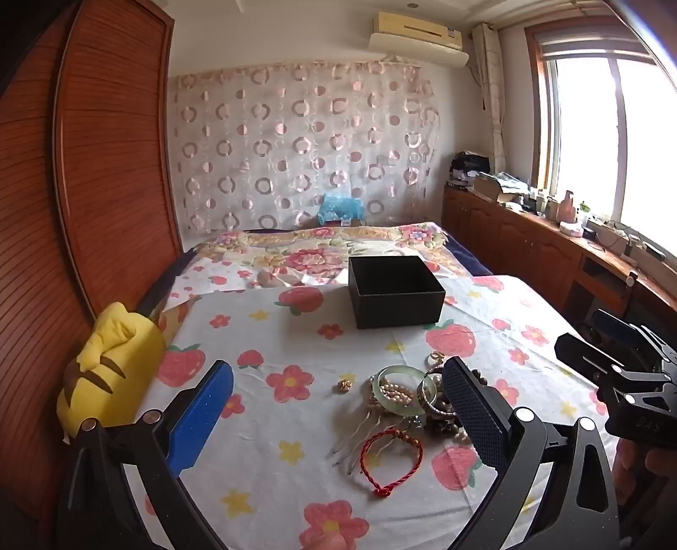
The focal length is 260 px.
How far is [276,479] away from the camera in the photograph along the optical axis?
0.591ft

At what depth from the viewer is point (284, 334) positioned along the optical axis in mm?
356

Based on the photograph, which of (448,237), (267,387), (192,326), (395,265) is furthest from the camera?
(448,237)

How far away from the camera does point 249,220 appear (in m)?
2.091

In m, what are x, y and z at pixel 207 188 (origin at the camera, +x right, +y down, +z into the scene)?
(-1.099, -0.834, 1.889)

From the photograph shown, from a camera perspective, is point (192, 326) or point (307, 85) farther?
point (307, 85)

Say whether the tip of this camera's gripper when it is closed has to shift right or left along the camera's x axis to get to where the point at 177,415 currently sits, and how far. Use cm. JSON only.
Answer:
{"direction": "left", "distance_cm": 5.0}

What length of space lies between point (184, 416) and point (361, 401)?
0.225m

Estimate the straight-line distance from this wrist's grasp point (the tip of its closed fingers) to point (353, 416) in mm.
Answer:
150

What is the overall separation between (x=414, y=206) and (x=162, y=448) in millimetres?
2360

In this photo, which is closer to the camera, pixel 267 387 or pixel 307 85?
pixel 267 387

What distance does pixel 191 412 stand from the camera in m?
0.068

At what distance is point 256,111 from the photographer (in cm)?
164.9

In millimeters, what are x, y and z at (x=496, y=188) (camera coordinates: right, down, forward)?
(1110, -693, 1487)

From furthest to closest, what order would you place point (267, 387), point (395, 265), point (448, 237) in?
point (448, 237) > point (395, 265) > point (267, 387)

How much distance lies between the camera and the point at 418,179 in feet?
6.739

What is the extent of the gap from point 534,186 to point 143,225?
248.8cm

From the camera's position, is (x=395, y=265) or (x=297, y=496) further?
(x=395, y=265)

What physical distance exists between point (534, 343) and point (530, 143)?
201.9 cm

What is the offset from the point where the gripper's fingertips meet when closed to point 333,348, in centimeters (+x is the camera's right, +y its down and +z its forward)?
(-0.6, 4.4, 20.3)

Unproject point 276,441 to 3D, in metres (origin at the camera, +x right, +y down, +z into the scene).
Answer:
(-0.059, 0.149, 0.216)

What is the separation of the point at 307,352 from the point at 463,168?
2233 millimetres

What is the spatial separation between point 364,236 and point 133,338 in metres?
1.256

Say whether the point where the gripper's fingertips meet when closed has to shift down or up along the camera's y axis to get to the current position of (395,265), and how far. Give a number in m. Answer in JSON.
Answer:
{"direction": "up", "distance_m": 0.073}

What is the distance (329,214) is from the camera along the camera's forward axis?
2109 millimetres

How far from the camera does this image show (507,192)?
1.441m

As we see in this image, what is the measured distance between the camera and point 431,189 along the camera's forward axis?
215.3 centimetres
